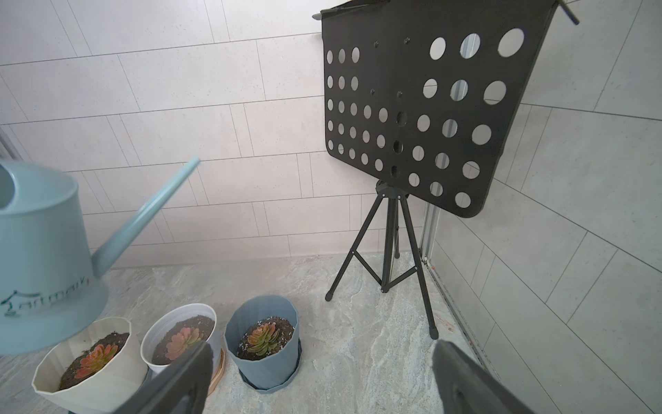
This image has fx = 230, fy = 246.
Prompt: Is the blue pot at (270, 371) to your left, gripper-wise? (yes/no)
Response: Yes.

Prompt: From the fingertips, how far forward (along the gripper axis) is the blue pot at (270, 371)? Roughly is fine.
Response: 19 cm.

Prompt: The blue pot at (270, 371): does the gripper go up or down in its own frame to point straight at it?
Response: Down.

